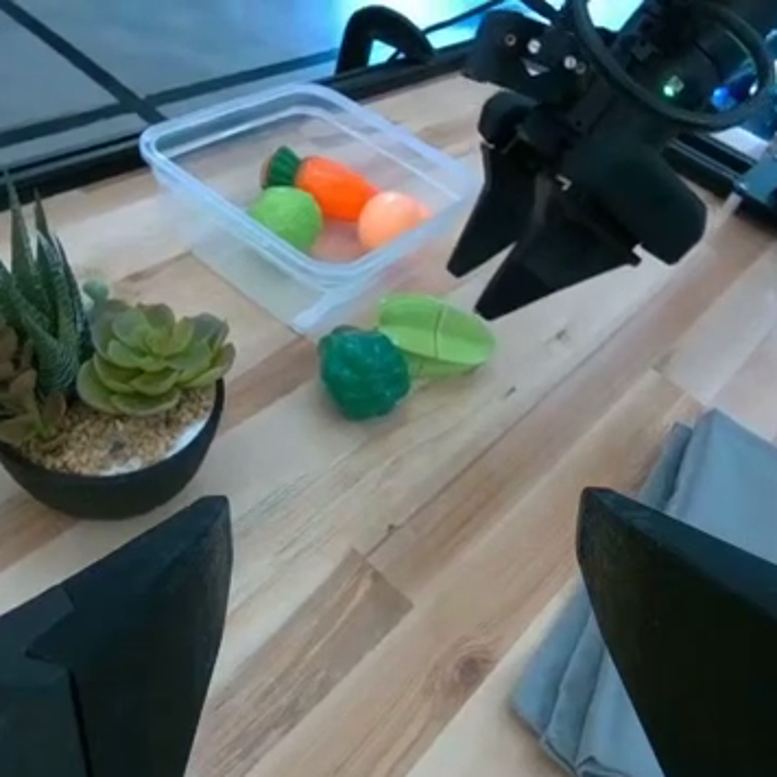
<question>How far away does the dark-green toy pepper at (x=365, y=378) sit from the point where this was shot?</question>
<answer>The dark-green toy pepper at (x=365, y=378) sits about 373 millimetres away.</answer>
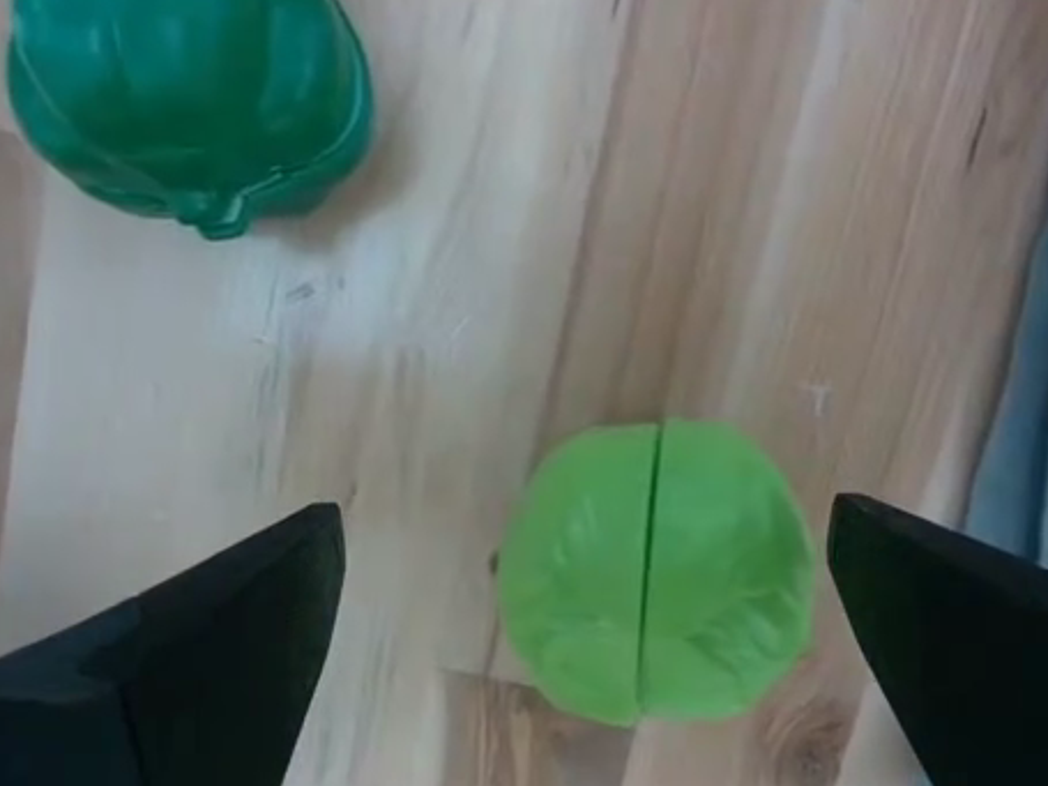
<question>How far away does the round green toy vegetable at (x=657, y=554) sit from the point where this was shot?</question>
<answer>The round green toy vegetable at (x=657, y=554) sits about 107 millimetres away.</answer>
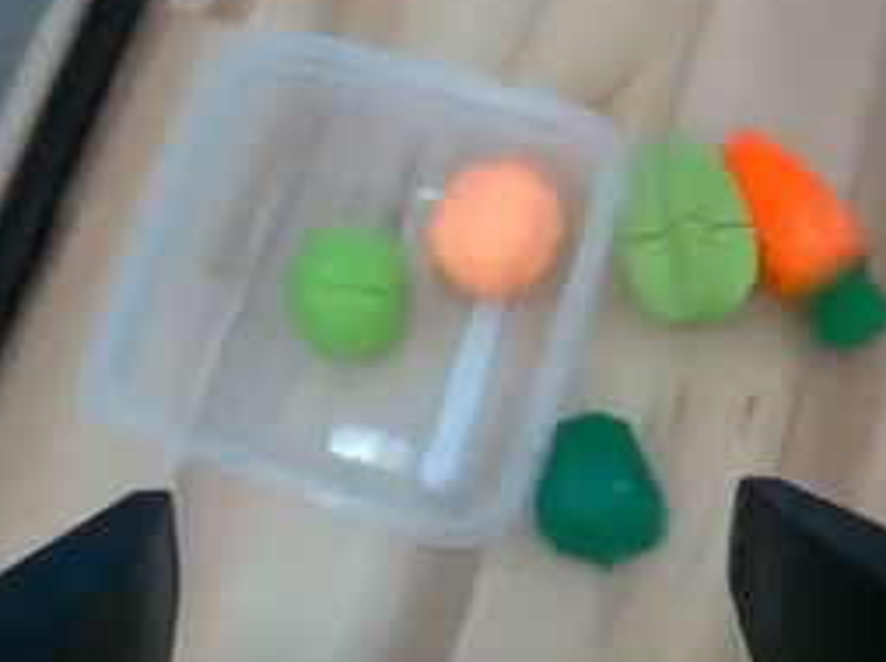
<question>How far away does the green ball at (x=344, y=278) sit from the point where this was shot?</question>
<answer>The green ball at (x=344, y=278) sits about 444 millimetres away.</answer>
